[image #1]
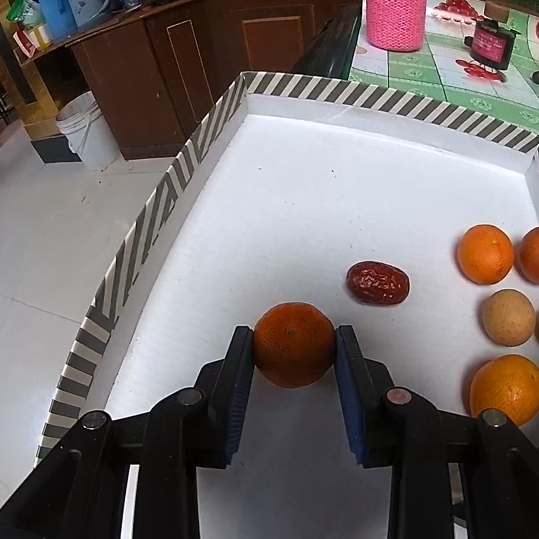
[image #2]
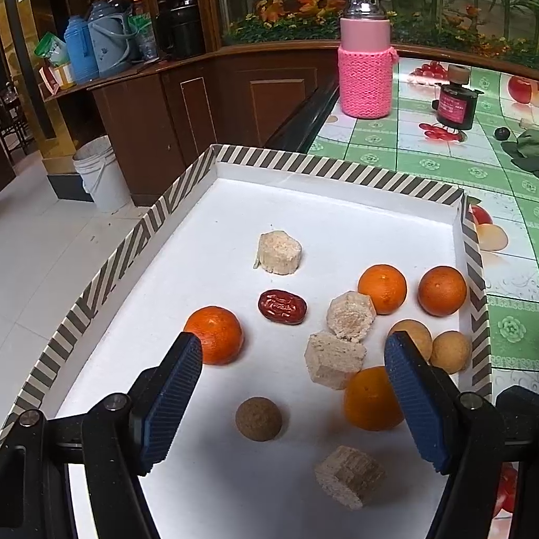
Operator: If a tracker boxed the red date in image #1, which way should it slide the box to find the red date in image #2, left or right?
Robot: left
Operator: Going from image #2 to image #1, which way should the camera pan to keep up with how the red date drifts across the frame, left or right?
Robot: right
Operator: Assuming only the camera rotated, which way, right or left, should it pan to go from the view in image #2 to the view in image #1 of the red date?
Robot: left
